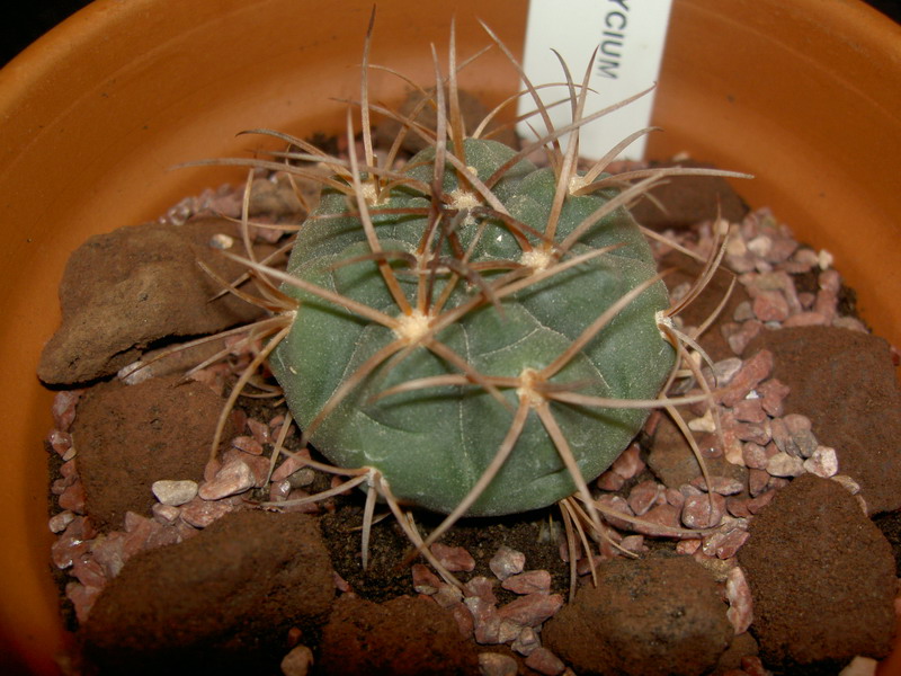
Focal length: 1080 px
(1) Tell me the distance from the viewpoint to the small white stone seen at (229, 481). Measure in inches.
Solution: 6.0 inches
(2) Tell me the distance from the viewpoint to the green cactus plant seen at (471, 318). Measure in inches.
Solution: 4.9 inches
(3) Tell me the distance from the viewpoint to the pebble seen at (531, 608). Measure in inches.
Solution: 5.8 inches
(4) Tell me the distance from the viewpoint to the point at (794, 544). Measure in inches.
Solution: 5.7 inches
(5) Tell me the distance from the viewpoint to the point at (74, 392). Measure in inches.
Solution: 6.4 inches
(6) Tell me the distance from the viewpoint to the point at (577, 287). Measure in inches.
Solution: 5.1 inches
